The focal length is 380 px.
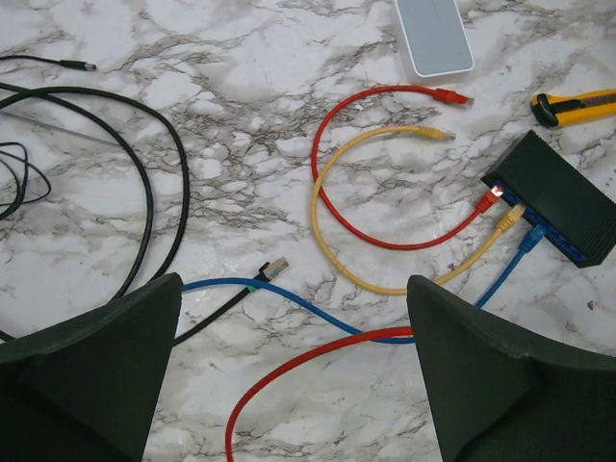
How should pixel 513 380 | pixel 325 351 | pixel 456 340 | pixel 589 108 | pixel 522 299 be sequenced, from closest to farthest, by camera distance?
pixel 513 380, pixel 456 340, pixel 325 351, pixel 522 299, pixel 589 108

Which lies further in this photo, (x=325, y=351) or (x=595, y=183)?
(x=595, y=183)

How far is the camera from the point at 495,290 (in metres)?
0.38

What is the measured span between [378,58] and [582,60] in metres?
0.25

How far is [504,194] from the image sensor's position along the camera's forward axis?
1.290ft

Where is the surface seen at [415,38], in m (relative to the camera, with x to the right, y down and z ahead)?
(0.113, -0.214, 0.405)

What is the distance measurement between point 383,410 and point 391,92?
0.33m

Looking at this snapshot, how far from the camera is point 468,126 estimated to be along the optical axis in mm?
415

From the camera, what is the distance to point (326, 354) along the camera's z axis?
1.189 feet

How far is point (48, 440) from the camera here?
0.242 ft

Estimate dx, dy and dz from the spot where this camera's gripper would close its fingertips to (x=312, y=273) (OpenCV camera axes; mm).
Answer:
(8, 19, 226)

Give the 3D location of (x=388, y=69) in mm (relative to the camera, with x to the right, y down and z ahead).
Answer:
(86, -186, 421)

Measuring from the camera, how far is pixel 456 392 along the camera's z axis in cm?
10.0

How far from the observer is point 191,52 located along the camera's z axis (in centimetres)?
40.8

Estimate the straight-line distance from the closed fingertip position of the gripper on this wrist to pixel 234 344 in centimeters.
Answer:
23.5

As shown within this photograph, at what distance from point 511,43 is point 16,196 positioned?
558 mm

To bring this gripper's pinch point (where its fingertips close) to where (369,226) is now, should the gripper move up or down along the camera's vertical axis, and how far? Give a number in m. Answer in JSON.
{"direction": "up", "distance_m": 0.028}

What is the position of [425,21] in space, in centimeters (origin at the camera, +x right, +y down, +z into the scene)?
(12.6, -23.4, 40.9)

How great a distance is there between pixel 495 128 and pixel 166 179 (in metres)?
0.36

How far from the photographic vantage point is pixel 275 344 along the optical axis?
1.184 feet

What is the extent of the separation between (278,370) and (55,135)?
32.6 cm

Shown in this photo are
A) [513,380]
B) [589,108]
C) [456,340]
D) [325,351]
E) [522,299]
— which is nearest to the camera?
[513,380]

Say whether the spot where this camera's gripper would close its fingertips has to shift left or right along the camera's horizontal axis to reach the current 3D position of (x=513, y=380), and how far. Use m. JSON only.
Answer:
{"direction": "right", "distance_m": 0.046}

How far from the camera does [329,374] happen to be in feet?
1.18

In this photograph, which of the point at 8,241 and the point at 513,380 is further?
the point at 8,241

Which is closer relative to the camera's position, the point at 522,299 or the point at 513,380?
the point at 513,380

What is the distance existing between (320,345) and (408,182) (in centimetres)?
19.1
